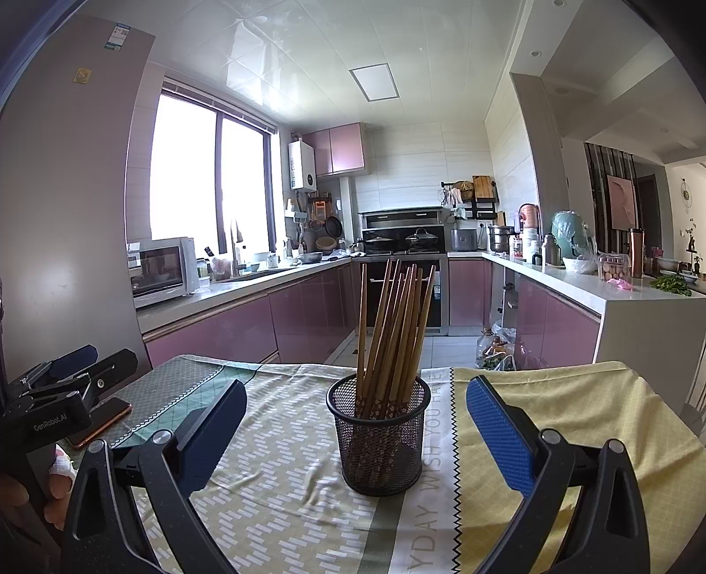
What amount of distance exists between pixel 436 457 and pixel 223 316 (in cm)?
96.9

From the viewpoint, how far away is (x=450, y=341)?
2.347 metres

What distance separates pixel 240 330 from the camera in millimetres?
1092

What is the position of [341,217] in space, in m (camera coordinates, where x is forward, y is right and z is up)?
(3.006, -0.153, 1.010)

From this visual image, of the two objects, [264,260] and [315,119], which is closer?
[264,260]

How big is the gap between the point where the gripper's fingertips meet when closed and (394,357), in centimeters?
13.1

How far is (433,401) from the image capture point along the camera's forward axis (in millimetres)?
349

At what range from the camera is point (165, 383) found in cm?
42.8

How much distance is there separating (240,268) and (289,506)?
5.844 ft

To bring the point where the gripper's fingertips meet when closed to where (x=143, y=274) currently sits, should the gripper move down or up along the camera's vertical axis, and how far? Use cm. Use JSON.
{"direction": "up", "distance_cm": 15.7}

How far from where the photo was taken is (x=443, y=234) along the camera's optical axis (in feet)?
8.473

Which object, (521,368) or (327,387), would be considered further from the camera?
(521,368)

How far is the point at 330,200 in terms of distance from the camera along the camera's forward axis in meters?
2.987

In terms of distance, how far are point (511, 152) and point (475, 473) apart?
7.873 ft

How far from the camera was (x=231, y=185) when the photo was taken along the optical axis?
1.911m

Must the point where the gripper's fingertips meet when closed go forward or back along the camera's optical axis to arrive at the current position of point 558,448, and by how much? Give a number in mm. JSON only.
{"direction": "back", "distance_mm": 76}

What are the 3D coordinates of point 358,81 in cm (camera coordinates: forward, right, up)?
(162.4, 3.1, 179.9)

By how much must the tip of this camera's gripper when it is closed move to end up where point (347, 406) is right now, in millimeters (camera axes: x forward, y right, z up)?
(123, -8, -62)

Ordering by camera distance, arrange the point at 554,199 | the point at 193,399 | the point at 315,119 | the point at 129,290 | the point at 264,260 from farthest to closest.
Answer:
the point at 315,119 → the point at 264,260 → the point at 554,199 → the point at 129,290 → the point at 193,399

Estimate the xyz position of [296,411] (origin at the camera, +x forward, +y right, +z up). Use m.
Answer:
(0.359, -0.082, -0.150)

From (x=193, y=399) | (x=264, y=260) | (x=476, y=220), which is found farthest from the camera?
(x=476, y=220)

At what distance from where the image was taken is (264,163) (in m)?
2.318

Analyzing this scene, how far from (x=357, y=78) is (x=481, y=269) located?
1956mm

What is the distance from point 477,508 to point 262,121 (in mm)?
2807

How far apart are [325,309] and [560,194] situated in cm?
192.9

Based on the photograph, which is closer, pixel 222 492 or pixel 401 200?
pixel 222 492

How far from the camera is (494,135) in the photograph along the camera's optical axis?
2.064m
